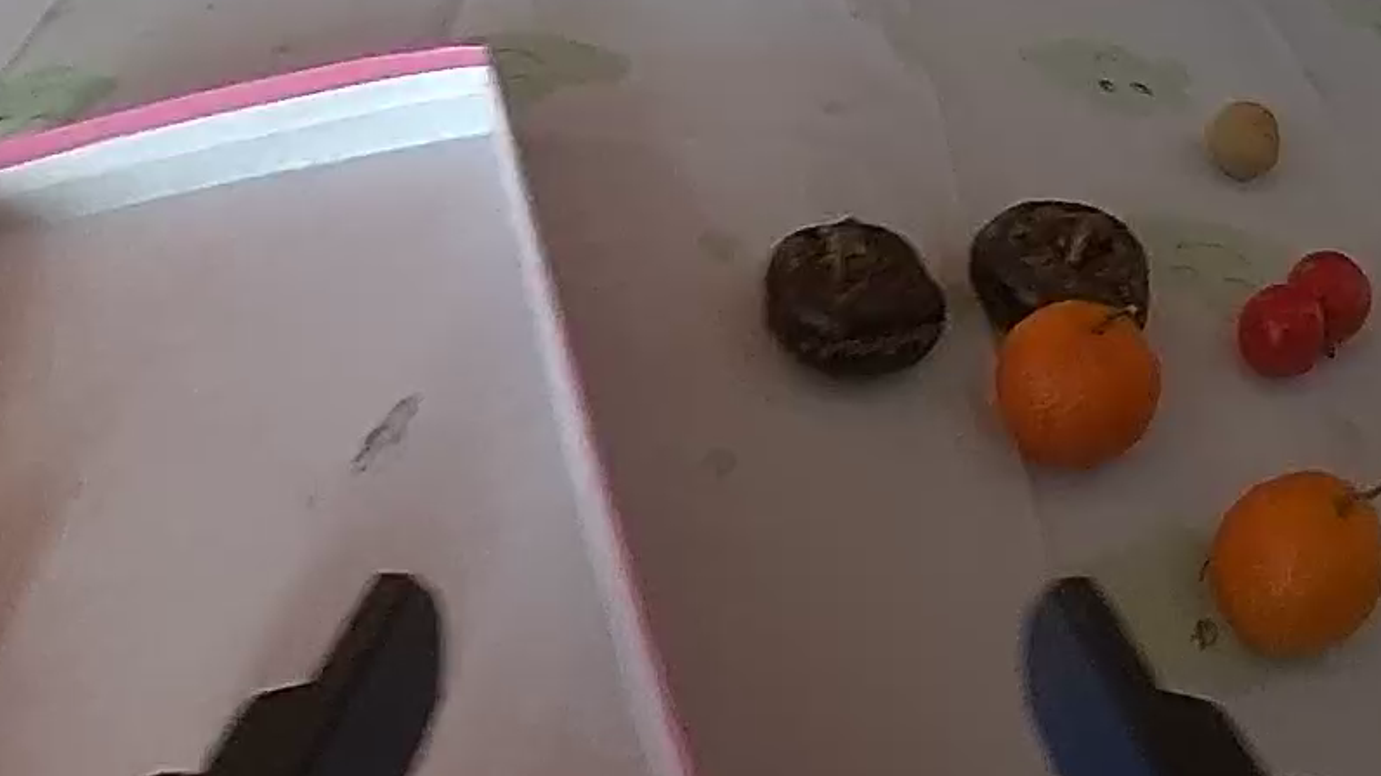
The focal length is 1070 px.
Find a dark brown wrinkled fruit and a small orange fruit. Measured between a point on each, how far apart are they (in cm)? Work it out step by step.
Dark brown wrinkled fruit: pixel (859, 306), depth ~ 25.2 cm
Small orange fruit: pixel (1081, 377), depth ~ 23.0 cm
Offset across the image ~ 5.1 cm
Depth offset = 25.2 - 23.0 = 2.2 cm
Distance = sqrt(offset across the image**2 + depth offset**2) = sqrt(5.1**2 + 2.2**2) = 5.6 cm
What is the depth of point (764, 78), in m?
0.346
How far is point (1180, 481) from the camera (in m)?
0.248
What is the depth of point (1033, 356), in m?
0.236
